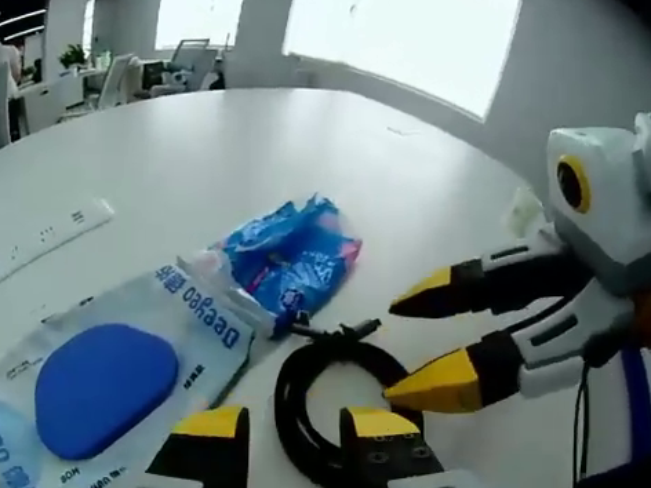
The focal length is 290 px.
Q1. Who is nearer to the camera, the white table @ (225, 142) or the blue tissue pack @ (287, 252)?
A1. The blue tissue pack.

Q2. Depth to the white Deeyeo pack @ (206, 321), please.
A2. About 17.9 centimetres.

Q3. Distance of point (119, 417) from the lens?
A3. Roughly 11.1 centimetres.

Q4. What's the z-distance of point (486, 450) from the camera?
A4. It's 14.9 centimetres away.

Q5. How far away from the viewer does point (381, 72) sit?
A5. Roughly 183.7 centimetres from the viewpoint.

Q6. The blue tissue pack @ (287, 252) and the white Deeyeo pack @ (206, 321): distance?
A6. The distance is about 8.0 centimetres.

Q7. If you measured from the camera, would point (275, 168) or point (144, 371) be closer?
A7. Closer: point (144, 371)

